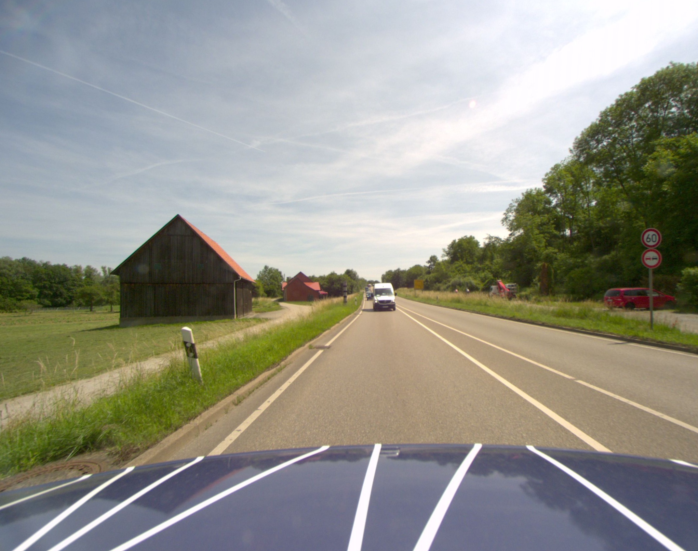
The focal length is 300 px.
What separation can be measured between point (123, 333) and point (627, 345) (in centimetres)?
3197

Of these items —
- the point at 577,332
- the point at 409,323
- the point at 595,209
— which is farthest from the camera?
the point at 595,209

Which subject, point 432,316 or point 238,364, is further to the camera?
point 432,316

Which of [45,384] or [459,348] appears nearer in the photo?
[459,348]

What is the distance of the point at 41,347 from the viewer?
2017cm

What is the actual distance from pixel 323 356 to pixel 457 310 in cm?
1899

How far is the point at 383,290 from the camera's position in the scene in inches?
1157

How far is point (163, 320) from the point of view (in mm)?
31156

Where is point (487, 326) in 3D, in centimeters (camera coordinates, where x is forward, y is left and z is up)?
(1307, -651, -240)

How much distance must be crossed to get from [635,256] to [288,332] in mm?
43810

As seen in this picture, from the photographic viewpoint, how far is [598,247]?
165ft

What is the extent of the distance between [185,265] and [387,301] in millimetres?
20750

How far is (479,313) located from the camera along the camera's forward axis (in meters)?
19.5

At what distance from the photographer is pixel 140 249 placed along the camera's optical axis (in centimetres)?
3116

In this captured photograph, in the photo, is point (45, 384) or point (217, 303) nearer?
point (45, 384)

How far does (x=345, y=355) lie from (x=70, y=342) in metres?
23.8

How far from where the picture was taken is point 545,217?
5860 cm

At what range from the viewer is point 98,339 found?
74.4ft

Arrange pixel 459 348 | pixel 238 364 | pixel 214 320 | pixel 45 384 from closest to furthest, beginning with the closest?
pixel 238 364 < pixel 459 348 < pixel 45 384 < pixel 214 320

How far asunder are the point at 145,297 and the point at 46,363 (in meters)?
17.7

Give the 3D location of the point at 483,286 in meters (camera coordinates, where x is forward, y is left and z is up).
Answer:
(52.30, -25.12, -1.99)

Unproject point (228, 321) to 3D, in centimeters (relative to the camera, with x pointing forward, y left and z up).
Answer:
(3116, 1193, -475)

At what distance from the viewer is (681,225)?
81.2 ft
